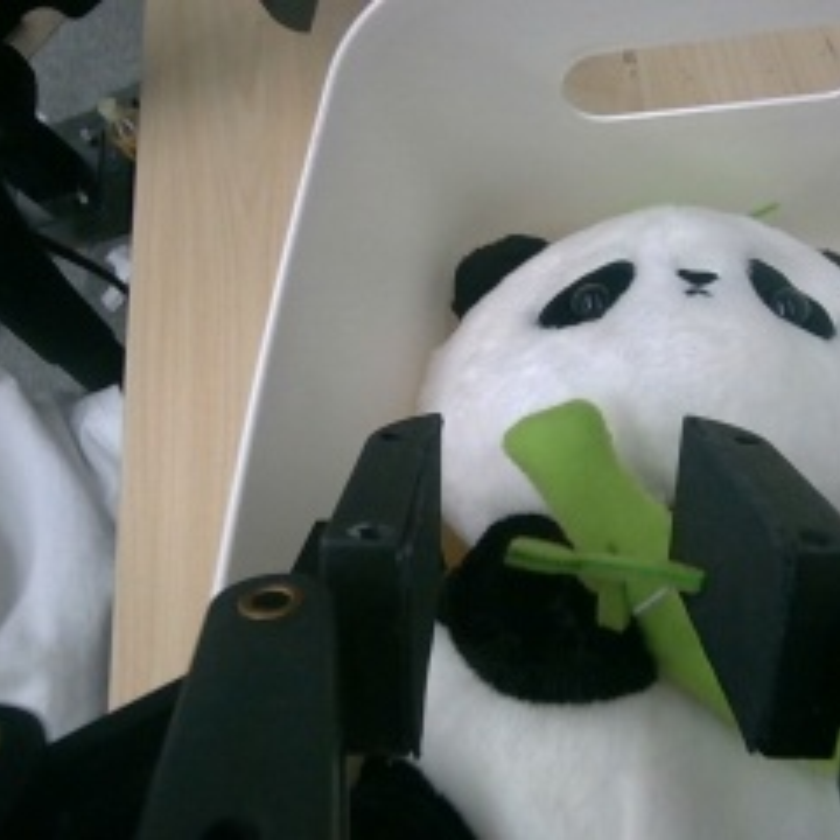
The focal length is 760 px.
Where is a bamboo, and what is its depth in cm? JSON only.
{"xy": [586, 463], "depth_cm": 14.5}
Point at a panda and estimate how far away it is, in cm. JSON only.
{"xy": [691, 323], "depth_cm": 17.6}
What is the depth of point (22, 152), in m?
0.407
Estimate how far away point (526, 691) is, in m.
0.152
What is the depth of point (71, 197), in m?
1.282
